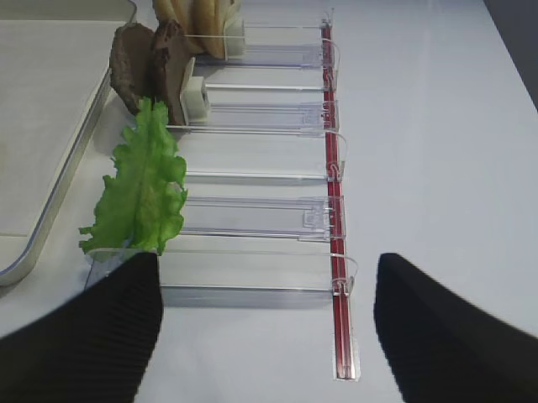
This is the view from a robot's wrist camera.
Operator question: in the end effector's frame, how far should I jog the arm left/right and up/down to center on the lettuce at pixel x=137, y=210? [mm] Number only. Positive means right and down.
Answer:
[-91, 51]
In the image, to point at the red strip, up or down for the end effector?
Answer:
down
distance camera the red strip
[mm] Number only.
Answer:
294
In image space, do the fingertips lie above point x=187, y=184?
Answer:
no
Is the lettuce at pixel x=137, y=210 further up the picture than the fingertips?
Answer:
yes
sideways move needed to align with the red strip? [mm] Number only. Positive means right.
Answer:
51
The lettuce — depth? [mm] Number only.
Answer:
285
